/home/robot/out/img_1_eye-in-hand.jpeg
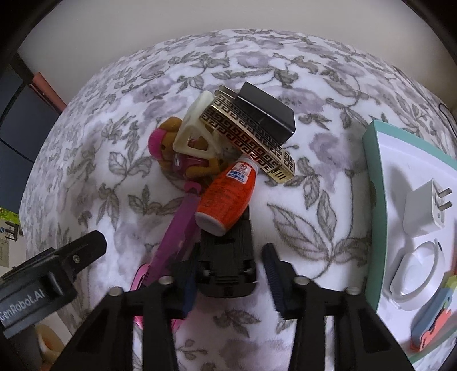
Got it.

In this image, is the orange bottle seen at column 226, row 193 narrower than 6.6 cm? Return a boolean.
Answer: true
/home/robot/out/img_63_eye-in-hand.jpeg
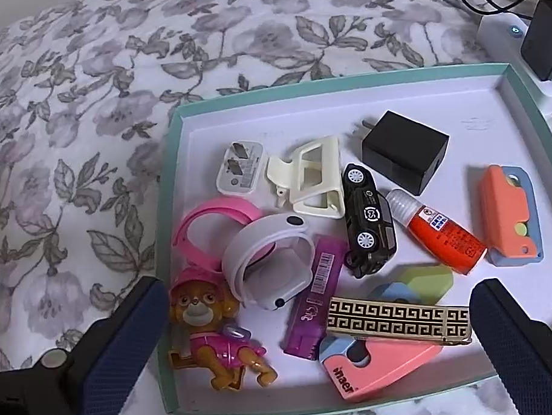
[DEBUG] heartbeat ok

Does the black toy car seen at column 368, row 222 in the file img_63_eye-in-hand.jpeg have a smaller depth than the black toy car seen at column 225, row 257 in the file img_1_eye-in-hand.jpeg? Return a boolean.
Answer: false
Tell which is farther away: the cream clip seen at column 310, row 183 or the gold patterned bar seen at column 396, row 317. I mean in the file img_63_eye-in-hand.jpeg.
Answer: the cream clip
